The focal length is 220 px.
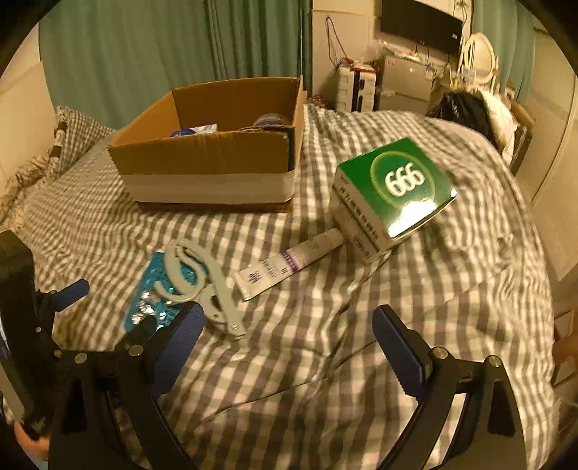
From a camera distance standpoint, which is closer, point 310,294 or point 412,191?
point 412,191

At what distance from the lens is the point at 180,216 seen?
253mm

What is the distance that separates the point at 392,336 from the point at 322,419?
0.098 meters

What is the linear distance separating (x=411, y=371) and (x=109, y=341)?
0.257m

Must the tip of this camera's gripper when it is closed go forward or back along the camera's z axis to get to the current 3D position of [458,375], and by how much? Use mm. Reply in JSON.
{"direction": "back", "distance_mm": 79}

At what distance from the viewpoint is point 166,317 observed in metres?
0.180

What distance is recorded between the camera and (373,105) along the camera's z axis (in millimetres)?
1368

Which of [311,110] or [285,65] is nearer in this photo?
[311,110]

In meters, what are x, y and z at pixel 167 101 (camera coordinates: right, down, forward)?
(-0.200, -0.231, 0.270)

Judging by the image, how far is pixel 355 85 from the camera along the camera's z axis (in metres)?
1.229

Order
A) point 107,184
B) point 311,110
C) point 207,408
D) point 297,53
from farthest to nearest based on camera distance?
point 297,53 > point 311,110 > point 107,184 > point 207,408

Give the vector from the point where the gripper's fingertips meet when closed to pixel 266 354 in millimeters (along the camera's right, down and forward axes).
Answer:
(-21, 59, 45)

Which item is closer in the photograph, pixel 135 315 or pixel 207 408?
pixel 207 408

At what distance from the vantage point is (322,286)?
0.668ft

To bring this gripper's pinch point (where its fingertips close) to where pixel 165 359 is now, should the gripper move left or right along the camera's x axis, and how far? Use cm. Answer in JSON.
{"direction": "left", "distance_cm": 4.7}

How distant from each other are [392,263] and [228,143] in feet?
0.631

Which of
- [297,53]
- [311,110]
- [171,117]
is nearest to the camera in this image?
[171,117]

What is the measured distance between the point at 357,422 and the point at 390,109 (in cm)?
180.9

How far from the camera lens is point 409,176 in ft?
0.526

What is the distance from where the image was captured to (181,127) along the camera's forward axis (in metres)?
0.336

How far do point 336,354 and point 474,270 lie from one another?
0.481ft

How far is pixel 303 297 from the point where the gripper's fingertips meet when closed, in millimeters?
70

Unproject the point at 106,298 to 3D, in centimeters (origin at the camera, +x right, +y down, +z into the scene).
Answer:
(-21.4, 6.5, 18.8)

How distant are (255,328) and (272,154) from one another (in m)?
0.156

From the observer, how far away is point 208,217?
251mm

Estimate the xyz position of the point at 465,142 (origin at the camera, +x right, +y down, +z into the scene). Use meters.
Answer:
(0.338, -0.193, 0.294)

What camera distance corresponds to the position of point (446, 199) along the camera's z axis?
153 mm
